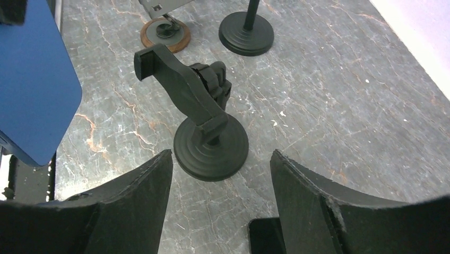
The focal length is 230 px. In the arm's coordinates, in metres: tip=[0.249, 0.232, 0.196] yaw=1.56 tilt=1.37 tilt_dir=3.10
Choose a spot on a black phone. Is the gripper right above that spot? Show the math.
Black phone: at (265, 227)
Going straight down, the gripper lands at: (204, 202)
Gap right in the image ≈ 0.081 m
Gap up in the image ≈ -0.031 m
Image right, in the arm's axes = (cos(yaw), sin(yaw)) = (cos(1.56), sin(1.56)) = (0.011, 1.000)
Image up, in the arm's axes = (-sin(yaw), cos(yaw)) = (-1.000, 0.011)
Move = gap right * image right + gap up * image up = 0.081 * (0.011, 1.000) + (-0.031) * (-1.000, 0.011) = (0.032, 0.081) m
New position = tip + move = (0.249, 0.232) + (0.032, 0.081) = (0.281, 0.313) m
Distance to move = sqrt(0.032^2 + 0.081^2) = 0.087 m
Lined up (within 0.02 m)? 0.087 >= 0.02, so no
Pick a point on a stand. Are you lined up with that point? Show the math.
Stand: at (245, 30)
Going straight down, the gripper lands at: (204, 202)
Gap right in the image ≈ 0.067 m
Gap up in the image ≈ 0.324 m
Image right, in the arm's axes = (cos(yaw), sin(yaw)) = (cos(1.56), sin(1.56)) = (0.011, 1.000)
Image up, in the arm's axes = (-sin(yaw), cos(yaw)) = (-1.000, 0.011)
Move = gap right * image right + gap up * image up = 0.067 * (0.011, 1.000) + 0.324 * (-1.000, 0.011) = (-0.323, 0.071) m
New position = tip + move = (0.249, 0.232) + (-0.323, 0.071) = (-0.074, 0.303) m
Distance to move = sqrt((-0.323)^2 + 0.071^2) = 0.331 m
Lined up (within 0.02 m)? 0.331 >= 0.02, so no
